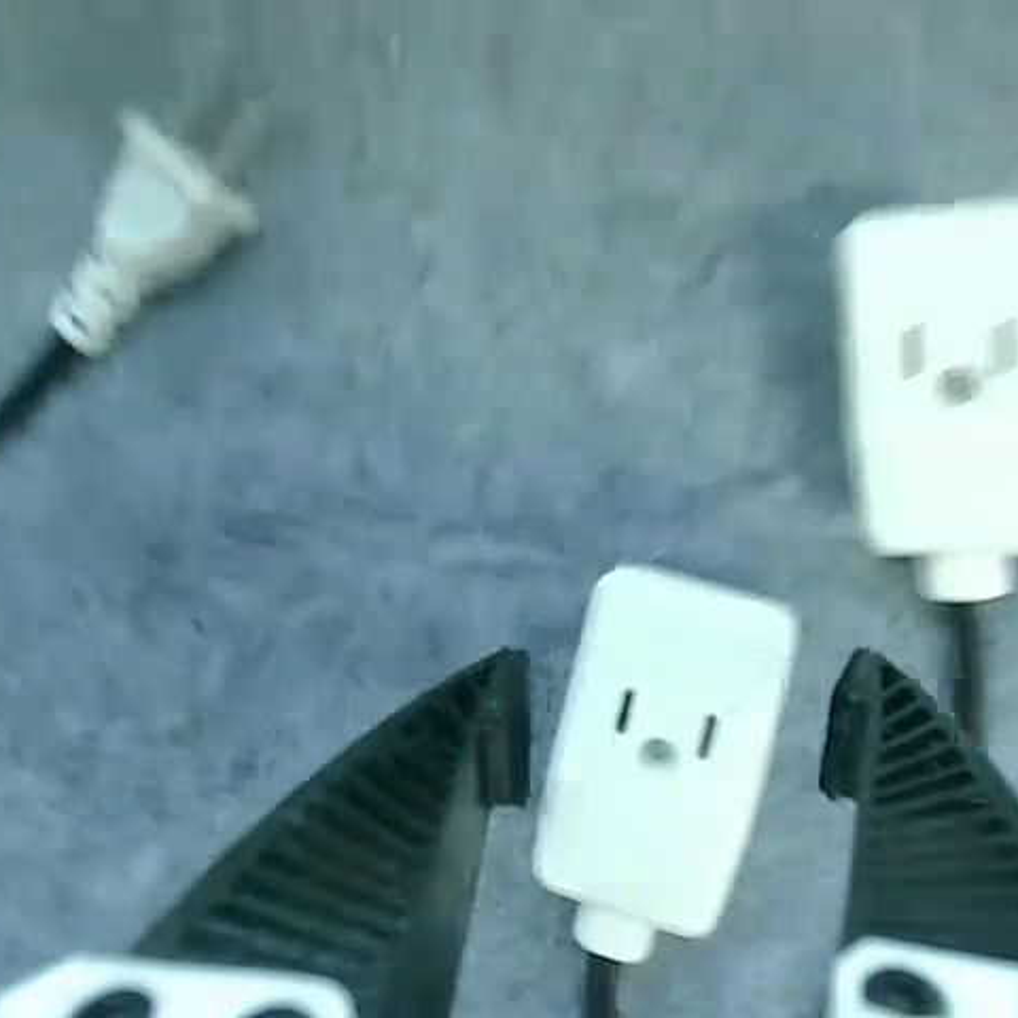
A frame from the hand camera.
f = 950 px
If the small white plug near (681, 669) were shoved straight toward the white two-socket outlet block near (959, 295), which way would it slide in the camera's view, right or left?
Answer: right
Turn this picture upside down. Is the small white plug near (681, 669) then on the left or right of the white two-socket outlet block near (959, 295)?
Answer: right
